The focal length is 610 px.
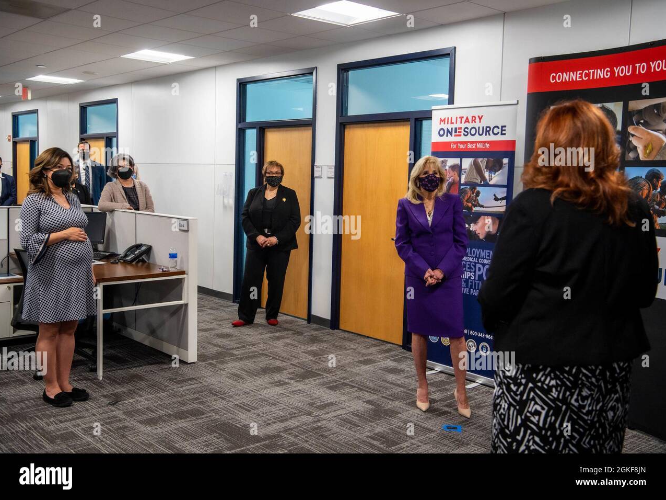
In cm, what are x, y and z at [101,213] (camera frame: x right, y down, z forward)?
(-190, -30, 500)

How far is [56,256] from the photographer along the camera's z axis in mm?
3247

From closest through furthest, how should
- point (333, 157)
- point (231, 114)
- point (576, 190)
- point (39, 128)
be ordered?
point (576, 190) → point (333, 157) → point (231, 114) → point (39, 128)

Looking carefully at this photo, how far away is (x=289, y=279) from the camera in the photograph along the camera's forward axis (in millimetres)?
6051

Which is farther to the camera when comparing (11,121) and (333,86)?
(11,121)

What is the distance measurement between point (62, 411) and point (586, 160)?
10.1ft

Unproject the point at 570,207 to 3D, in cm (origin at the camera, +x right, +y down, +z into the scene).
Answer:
(56, -10, 144)

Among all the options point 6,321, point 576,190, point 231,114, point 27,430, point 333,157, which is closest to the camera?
point 576,190

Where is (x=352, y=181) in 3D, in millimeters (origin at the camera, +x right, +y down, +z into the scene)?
(174, -602, 5352)

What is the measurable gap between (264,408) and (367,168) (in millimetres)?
2438

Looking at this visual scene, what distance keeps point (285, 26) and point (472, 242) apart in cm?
231

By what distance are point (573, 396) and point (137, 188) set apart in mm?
4529

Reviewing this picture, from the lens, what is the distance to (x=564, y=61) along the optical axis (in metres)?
3.50

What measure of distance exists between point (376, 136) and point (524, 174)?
366 cm

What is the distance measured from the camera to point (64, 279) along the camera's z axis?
3281mm

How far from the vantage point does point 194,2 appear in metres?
4.27

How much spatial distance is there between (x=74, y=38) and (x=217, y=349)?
3.26 metres

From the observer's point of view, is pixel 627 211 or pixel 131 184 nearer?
pixel 627 211

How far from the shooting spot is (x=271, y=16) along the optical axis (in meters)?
4.56

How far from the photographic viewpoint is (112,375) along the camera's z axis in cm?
406

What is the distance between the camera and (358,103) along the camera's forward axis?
530 centimetres

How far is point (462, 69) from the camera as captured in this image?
442cm

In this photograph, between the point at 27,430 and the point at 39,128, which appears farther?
the point at 39,128
